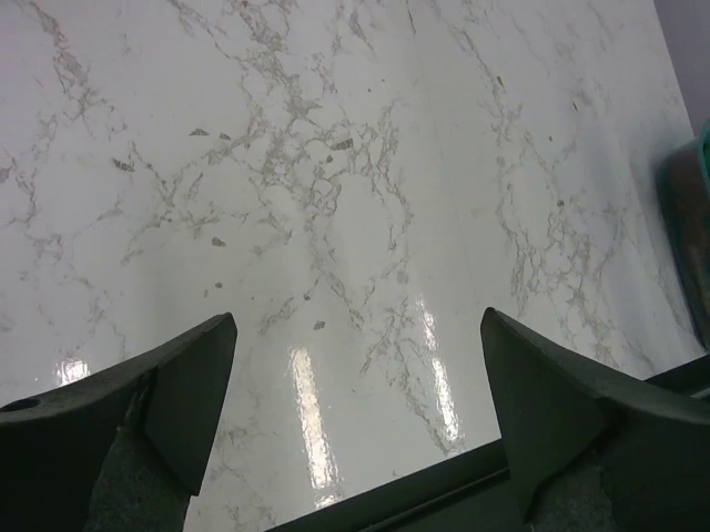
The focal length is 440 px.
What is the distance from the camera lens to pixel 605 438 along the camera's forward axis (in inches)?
2.90

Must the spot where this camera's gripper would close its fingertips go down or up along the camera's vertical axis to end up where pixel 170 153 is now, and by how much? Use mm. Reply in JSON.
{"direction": "up", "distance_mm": 107}

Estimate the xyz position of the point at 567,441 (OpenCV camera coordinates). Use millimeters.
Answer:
(42, 35, 87)

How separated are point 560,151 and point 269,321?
1.375ft

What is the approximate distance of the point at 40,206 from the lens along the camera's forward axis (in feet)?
0.957

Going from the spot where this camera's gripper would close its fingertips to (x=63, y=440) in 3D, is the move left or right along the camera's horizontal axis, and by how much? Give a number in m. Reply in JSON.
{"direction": "left", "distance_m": 0.042}

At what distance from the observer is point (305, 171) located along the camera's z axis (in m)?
0.381

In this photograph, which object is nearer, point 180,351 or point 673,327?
point 180,351

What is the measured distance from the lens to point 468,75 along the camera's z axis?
0.492 meters

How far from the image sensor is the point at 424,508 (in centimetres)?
37.1

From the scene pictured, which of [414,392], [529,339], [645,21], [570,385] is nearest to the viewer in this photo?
[570,385]

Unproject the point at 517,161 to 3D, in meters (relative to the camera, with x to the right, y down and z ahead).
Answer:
(0.181, -0.123, 0.499)

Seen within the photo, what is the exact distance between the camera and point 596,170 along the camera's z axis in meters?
0.560

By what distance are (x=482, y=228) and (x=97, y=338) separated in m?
0.359

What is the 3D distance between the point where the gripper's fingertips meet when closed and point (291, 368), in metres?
0.211

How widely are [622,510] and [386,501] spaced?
0.327 metres

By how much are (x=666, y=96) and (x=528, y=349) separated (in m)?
0.773

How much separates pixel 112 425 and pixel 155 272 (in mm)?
262

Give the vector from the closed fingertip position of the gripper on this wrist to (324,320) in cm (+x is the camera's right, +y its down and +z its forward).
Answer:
(-2.9, 2.6, 21.4)

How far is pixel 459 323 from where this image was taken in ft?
1.384

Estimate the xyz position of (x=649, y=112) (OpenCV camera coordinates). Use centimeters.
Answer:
(43.3, -23.4, 64.4)

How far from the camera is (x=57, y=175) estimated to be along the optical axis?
0.982 ft

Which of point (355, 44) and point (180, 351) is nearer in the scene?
point (180, 351)

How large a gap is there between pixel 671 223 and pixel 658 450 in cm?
67.1

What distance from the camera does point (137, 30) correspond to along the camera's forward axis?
34.2cm

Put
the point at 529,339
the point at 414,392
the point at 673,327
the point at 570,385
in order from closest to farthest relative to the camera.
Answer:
the point at 570,385
the point at 529,339
the point at 414,392
the point at 673,327

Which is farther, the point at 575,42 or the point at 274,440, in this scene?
the point at 575,42
